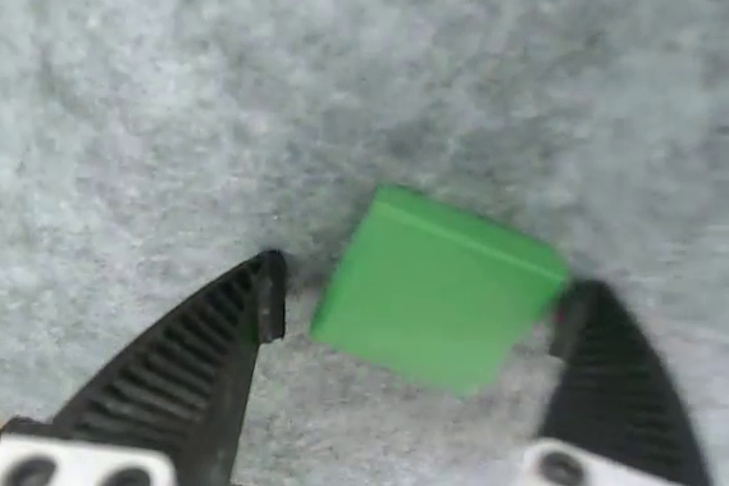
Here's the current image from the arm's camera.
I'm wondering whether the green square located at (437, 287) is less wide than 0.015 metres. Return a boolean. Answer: false
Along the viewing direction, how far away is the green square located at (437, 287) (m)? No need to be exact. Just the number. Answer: 0.10
